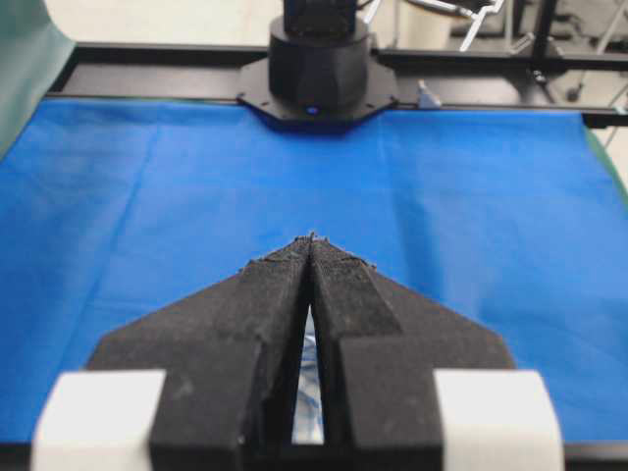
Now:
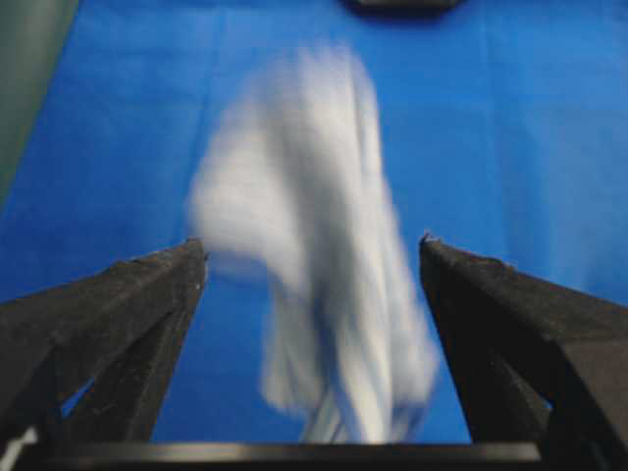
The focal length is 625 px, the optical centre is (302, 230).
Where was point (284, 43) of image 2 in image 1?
[211, 149]
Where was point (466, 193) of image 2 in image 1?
[370, 245]
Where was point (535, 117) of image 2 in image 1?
[427, 195]
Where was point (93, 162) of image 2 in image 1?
[26, 228]
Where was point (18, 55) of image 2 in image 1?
out of view
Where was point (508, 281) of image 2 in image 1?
on the gripper
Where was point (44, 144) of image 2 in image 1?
out of view
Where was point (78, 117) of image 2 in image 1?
[17, 197]
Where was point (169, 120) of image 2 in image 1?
[102, 199]
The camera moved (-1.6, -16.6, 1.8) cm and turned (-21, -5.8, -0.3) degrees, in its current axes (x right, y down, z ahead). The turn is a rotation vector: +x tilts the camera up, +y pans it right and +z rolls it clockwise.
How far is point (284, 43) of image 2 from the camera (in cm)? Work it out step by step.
Match in image 1: (211, 149)
Lens distortion: small
Corrected for the turn = (211, 149) rotated by (21, 5.8, 0.3) degrees = (269, -106)
Parallax in y = -106 − 43 = -149 px
Pixels from centre = -106 − 230 = -336 px
Depth = (focal length × move down − pixels from centre × move ahead) ÷ parallax = (625 × (-16.6) − (-336) × 1.8) ÷ (-149) = (-10375 − (-604.8)) ÷ (-149) = -9770.2 ÷ (-149) = 65.6 cm
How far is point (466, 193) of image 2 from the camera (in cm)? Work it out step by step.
Match in image 1: (370, 245)
Lens distortion: small
Corrected for the turn = (370, 245) rotated by (21, 5.8, 0.3) degrees = (443, 6)
Parallax in y = 6 − 193 = -187 px
Pixels from centre = 6 − 230 = -224 px
Depth = (focal length × move down − pixels from centre × move ahead) ÷ parallax = (625 × (-16.6) − (-224) × 1.8) ÷ (-187) = (-10375 − (-403.2)) ÷ (-187) = -9971.8 ÷ (-187) = 53.3 cm
